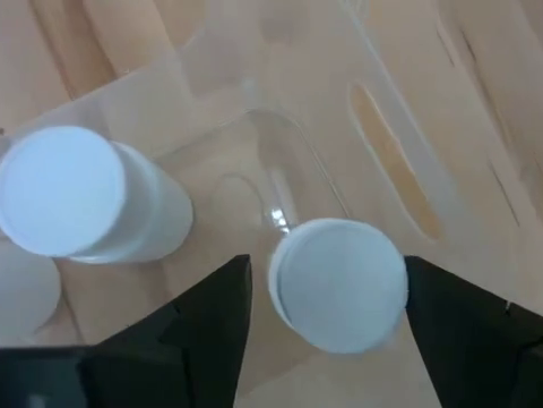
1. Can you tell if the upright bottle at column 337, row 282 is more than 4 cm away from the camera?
Yes.
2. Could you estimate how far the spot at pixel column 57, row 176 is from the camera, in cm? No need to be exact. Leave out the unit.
10
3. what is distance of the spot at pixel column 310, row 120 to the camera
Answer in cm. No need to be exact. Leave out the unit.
18
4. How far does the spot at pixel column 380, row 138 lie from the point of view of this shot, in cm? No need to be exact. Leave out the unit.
18
